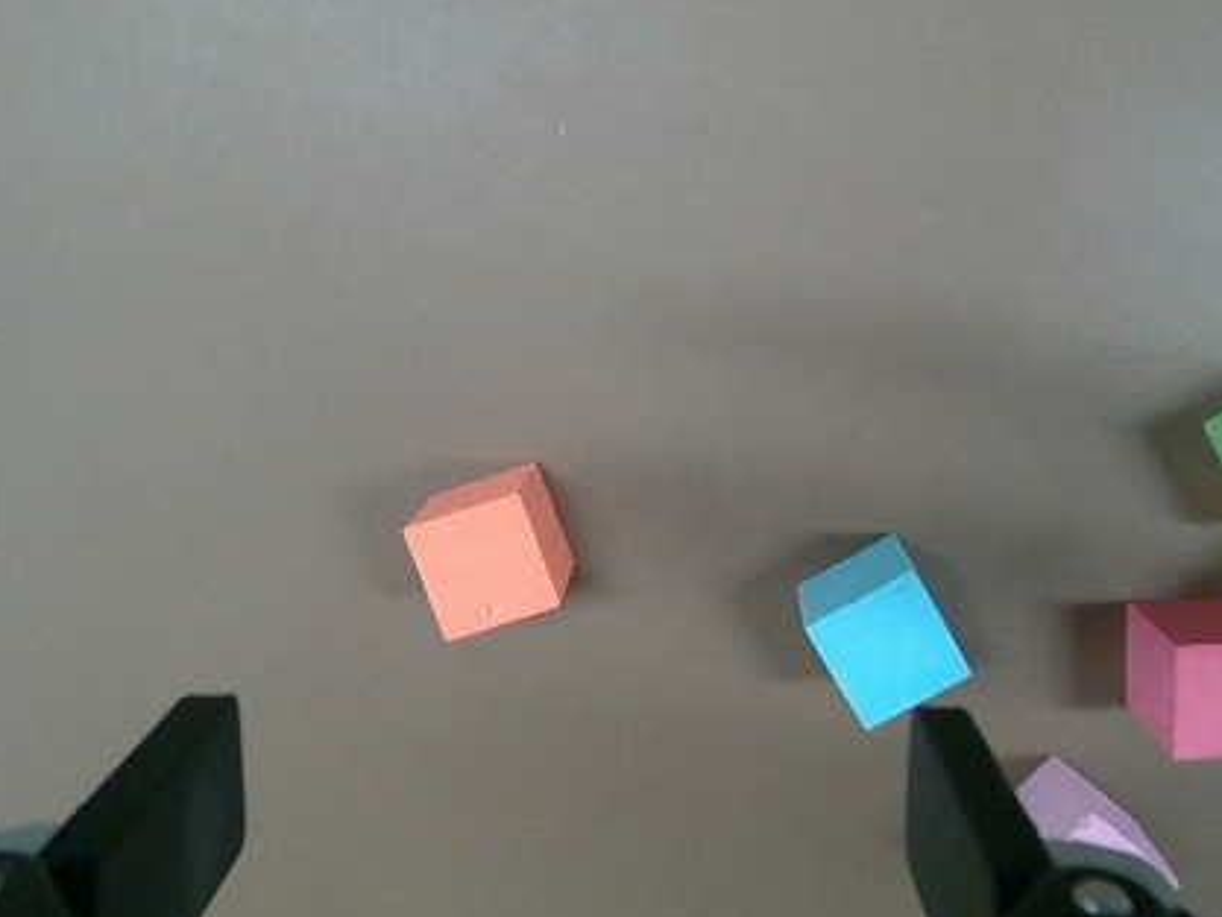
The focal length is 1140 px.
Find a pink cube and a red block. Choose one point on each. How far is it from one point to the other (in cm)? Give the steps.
Pink cube: pixel (1214, 672), depth ≈ 54.2 cm
Red block: pixel (493, 555), depth ≈ 54.1 cm
Offset in the image plane ≈ 35.0 cm
Depth offset = 54.2 - 54.1 = 0.1 cm
Distance = √(offset in the image plane² + depth offset²) = √(35.0² + 0.1²) = 35.0 cm
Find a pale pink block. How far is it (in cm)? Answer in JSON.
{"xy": [1071, 812], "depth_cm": 57.0}
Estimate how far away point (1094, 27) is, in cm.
55.9
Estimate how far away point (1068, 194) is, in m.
0.571
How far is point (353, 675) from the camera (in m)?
0.616
